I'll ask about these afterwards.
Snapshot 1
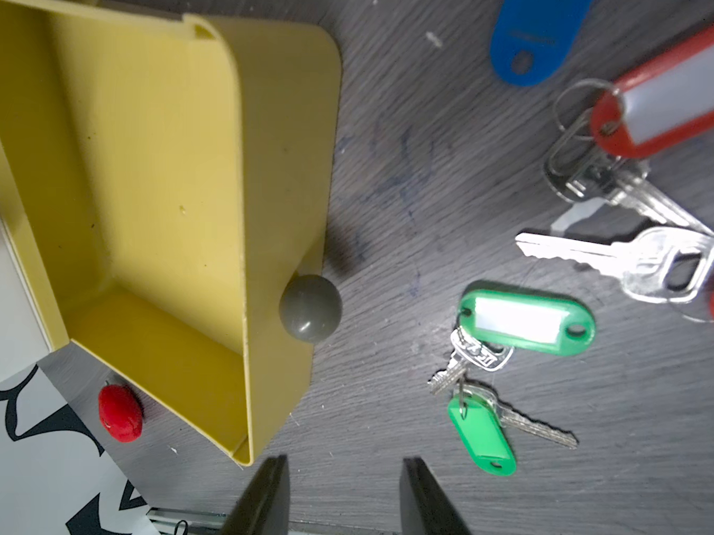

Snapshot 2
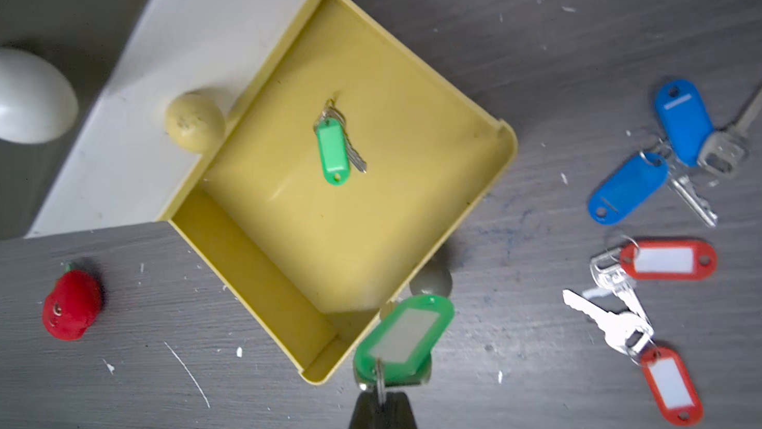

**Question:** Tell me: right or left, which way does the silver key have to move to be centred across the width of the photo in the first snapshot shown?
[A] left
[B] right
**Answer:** A

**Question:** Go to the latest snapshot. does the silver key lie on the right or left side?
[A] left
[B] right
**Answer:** B

